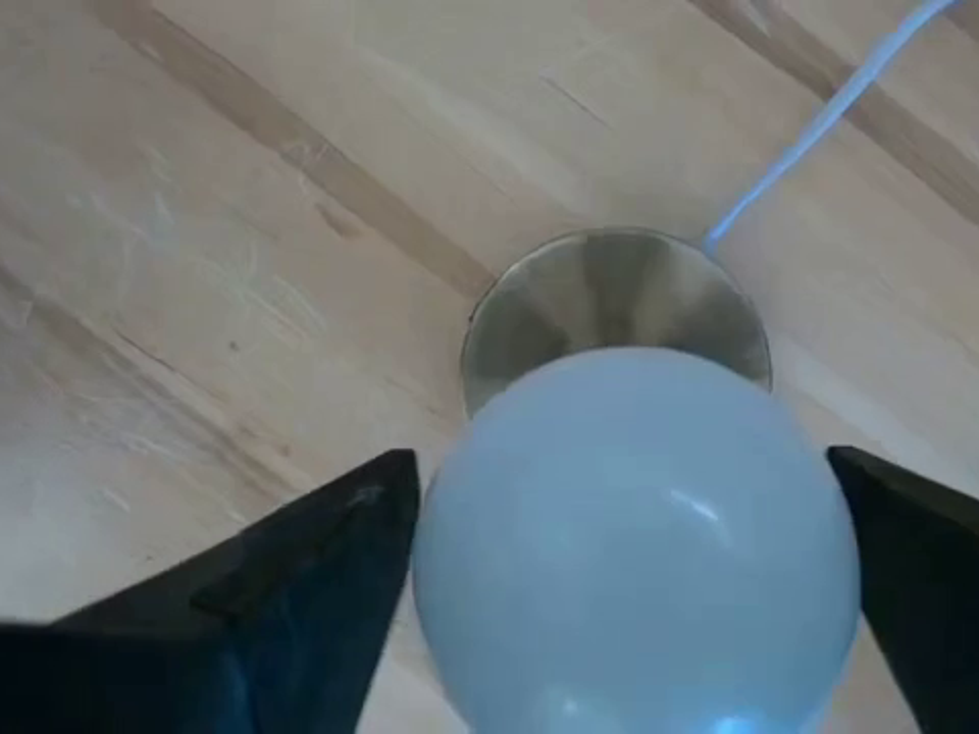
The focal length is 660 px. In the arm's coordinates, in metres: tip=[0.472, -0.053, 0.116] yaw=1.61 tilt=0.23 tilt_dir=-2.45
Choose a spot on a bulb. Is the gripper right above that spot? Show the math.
Bulb: pixel (631, 541)
Spot straight below the gripper: (629, 479)
Gap right in the image ≈ 0.001 m
Gap up in the image ≈ 0.001 m
Image right, in the arm's axes = (cos(yaw), sin(yaw)) = (cos(1.61), sin(1.61)) = (-0.039, 0.999)
Image up, in the arm's axes = (-sin(yaw), cos(yaw)) = (-0.999, -0.039)
Move = gap right · image right + gap up · image up = 0.001 · (-0.039, 0.999) + 0.001 · (-0.999, -0.039) = (-0.001, 0.001) m
New position = tip + move = (0.472, -0.053) + (-0.001, 0.001) = (0.471, -0.052) m
Distance to move = √((-0.001)² + 0.001²) = 0.001 m
Lined up (within 0.02 m)? 0.001 < 0.02, so yes
